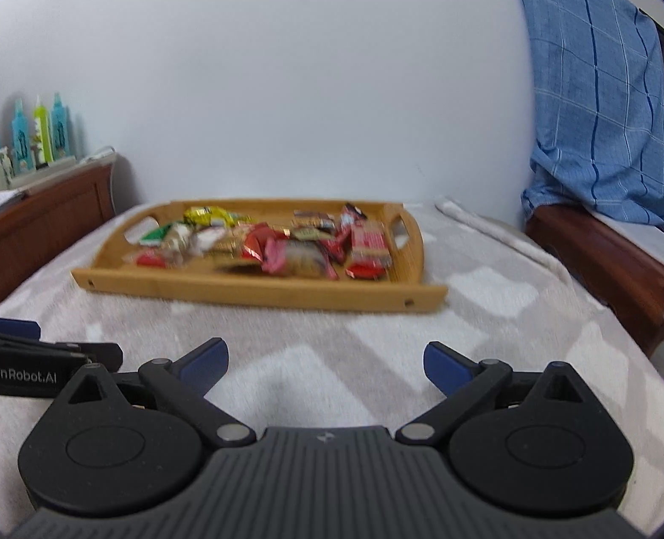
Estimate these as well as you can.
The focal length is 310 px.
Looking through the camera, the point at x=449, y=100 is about 55 centimetres away.
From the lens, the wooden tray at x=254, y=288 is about 26 centimetres away.
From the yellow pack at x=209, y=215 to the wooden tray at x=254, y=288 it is 17 centimetres.
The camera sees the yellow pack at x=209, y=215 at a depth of 37 centimetres.
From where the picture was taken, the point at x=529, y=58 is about 47 centimetres away.
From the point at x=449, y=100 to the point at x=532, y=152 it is 20 centimetres.
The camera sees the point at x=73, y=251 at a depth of 41 centimetres.
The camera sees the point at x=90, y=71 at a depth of 51 centimetres.
